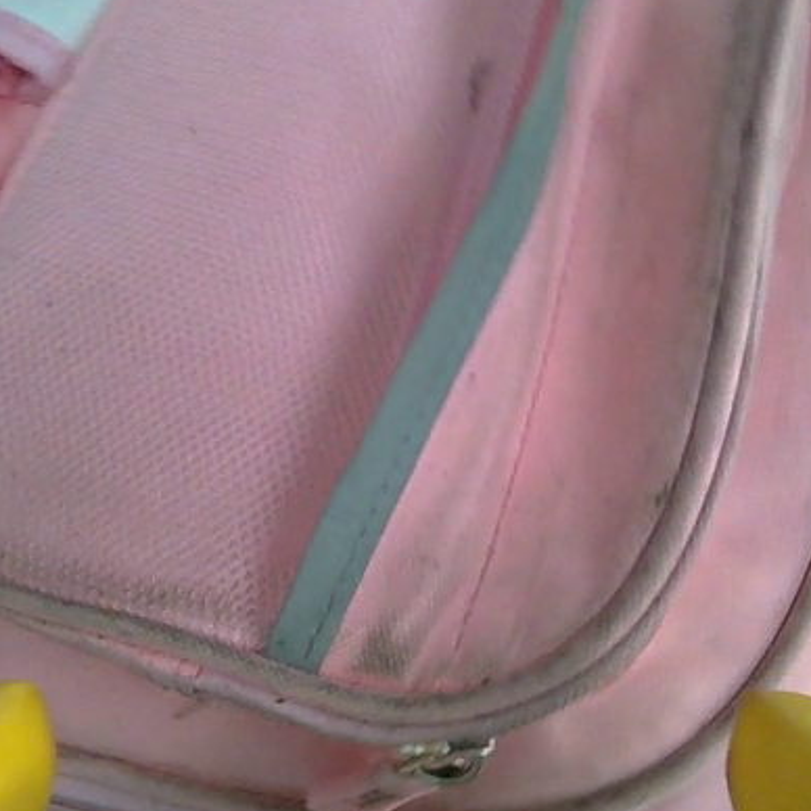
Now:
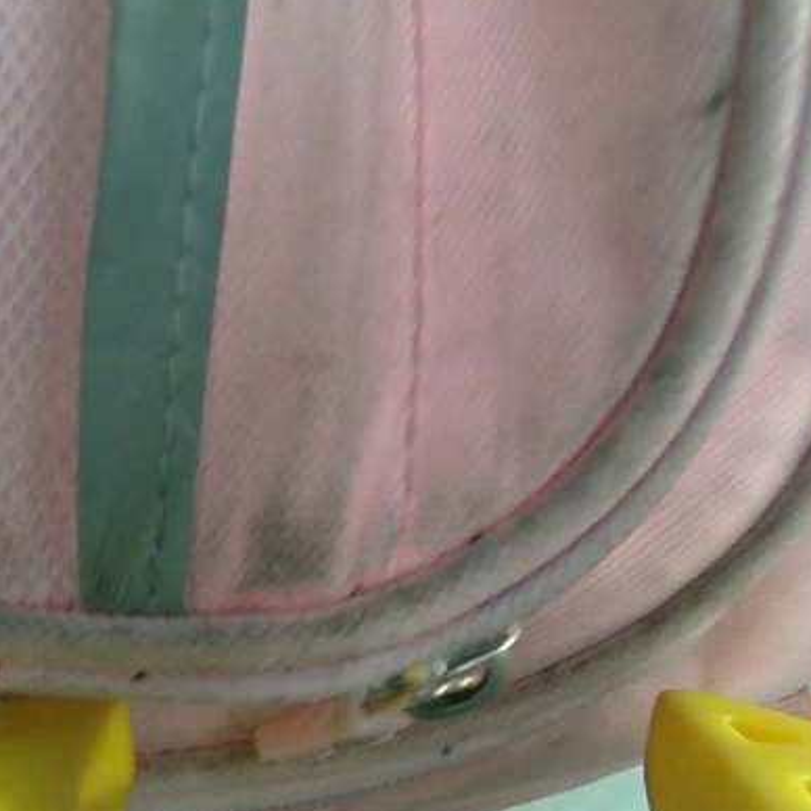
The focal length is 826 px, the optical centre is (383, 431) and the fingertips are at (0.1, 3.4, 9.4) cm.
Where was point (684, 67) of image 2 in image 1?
[652, 476]
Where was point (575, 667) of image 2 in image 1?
out of view
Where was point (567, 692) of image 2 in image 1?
out of view
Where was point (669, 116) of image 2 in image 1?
[640, 496]
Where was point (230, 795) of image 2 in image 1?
out of view
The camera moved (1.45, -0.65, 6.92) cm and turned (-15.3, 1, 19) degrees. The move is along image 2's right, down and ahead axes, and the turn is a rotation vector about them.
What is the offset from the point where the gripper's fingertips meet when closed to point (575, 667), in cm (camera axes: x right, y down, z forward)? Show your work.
In image 1: out of view, so can't triangulate
Estimated depth ≈ 9.5 cm
Right of the camera = (x − centre x) × depth ÷ focal length = (575 − 383) × 9.5 ÷ 826 = 2.2 cm
Down from the camera = (y − centre y) × depth ÷ focal length = (667 − 431) × 9.5 ÷ 826 = 2.7 cm
Offset = (right, down, depth) − fingertips = (2.2, 2.7, 9.5) − (0.1, 3.4, 9.4) = (2.1, -0.7, 0.1) cm
Is that point where the fingertips would close? maybe
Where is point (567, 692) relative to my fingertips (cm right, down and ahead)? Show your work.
In image 1: out of view, so can't triangulate
Estimated depth ≈ 9.2 cm
Right of the camera = (x − centre x) × depth ÷ focal length = (567 − 383) × 9.2 ÷ 826 = 2.0 cm
Down from the camera = (y − centre y) × depth ÷ focal length = (692 − 431) × 9.2 ÷ 826 = 2.9 cm
Offset = (right, down, depth) − fingertips = (2.0, 2.9, 9.2) − (0.1, 3.4, 9.4) = (1.9, -0.5, -0.2) cm
Is that point where the fingertips would close? yes
